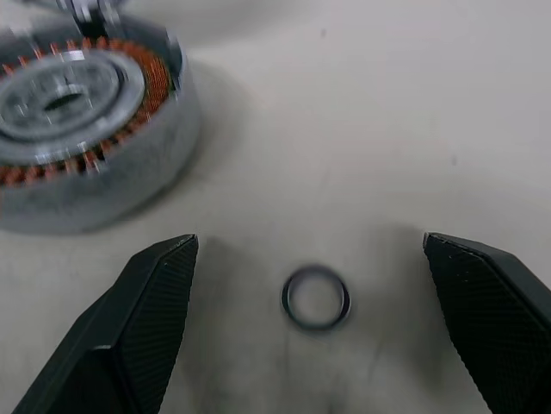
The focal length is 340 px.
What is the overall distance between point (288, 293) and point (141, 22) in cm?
12.6

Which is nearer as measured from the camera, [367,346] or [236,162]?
[367,346]

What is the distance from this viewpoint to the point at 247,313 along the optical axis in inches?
3.88

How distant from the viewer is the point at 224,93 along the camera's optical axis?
0.151 meters

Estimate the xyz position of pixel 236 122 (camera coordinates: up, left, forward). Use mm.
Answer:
(35, 15, 142)

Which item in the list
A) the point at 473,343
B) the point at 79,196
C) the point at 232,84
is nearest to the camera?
the point at 473,343

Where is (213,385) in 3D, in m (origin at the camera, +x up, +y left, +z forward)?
(-0.047, 0.015, 0.089)

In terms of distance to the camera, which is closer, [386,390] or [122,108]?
[386,390]

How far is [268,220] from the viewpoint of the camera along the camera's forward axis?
11.6cm

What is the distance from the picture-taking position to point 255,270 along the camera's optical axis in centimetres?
10.6

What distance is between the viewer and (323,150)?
132 mm

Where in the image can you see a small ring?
(316,298)

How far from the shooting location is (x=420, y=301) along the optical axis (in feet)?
0.323

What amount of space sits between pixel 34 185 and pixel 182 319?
2.29 inches

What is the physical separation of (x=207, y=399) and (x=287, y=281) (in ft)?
0.126

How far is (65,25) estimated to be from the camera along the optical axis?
0.142 metres

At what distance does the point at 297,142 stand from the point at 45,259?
0.098 meters

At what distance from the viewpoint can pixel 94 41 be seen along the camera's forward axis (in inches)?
5.67
